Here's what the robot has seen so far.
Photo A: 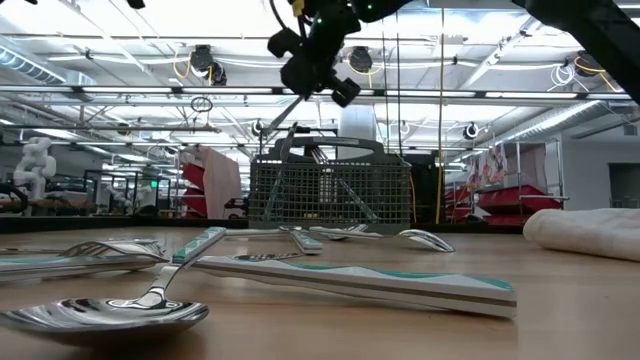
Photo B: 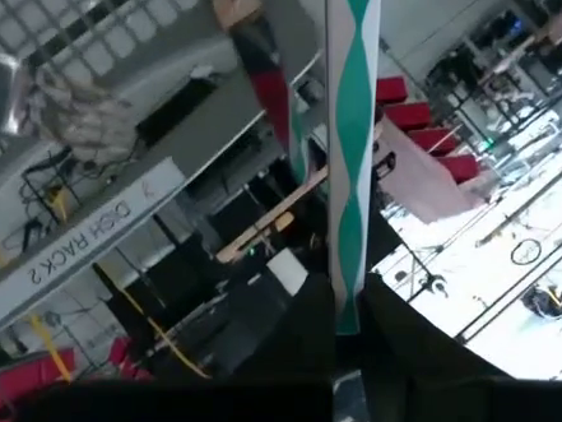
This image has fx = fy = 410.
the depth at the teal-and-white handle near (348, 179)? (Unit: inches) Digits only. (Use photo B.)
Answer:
3.2
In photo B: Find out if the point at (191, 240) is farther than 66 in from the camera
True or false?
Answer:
true
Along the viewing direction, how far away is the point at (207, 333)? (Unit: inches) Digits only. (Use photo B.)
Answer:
96.1
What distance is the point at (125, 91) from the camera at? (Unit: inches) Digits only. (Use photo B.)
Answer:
6.9
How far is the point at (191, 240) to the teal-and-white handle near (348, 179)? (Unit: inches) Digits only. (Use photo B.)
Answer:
108.4
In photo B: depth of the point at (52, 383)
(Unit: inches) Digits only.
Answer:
120.0
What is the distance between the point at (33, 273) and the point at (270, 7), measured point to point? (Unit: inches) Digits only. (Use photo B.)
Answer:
5.8
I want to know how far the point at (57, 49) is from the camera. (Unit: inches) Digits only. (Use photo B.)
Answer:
6.8
